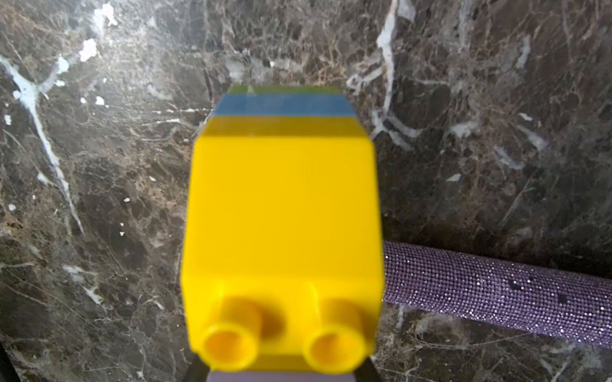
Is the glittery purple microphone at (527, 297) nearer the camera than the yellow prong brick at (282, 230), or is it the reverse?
the yellow prong brick
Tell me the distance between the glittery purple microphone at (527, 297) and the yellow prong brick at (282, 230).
22.6 cm
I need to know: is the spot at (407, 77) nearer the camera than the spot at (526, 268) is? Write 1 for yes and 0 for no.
1
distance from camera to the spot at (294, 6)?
17.5 cm
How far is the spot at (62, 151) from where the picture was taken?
21.3 cm
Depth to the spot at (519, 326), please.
23.5 cm
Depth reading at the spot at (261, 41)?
18.3 cm
